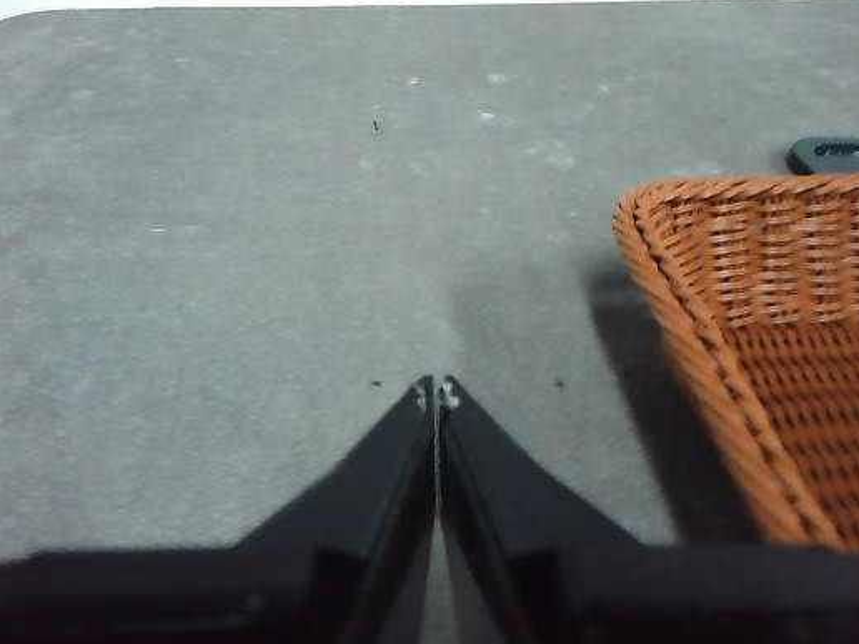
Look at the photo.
Camera distance of the brown wicker basket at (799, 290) (cm)?
about 31.8 cm
Determine if the brown wicker basket is positioned left of the end effector.
no
